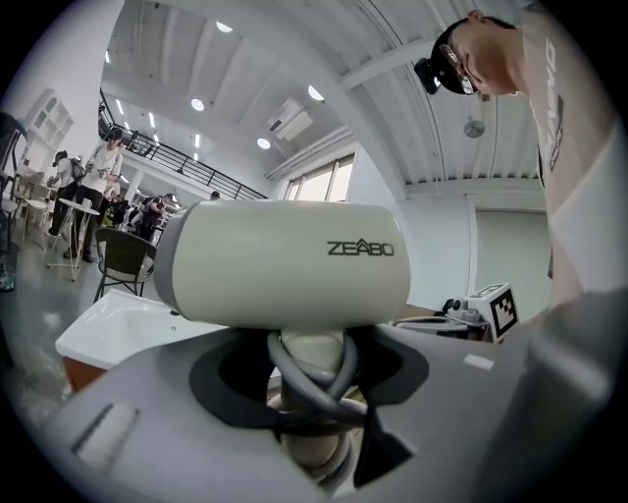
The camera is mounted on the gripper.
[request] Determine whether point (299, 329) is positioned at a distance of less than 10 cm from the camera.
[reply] Yes.
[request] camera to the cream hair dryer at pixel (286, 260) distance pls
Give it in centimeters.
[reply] Its depth is about 6.1 cm.
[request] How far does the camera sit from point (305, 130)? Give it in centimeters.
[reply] Maybe 438.5 cm.
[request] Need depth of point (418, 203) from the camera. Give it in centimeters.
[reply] It's about 207.4 cm away.
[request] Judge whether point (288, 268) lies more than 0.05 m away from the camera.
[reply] Yes.
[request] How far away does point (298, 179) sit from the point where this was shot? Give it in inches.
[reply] It's about 228.9 in away.
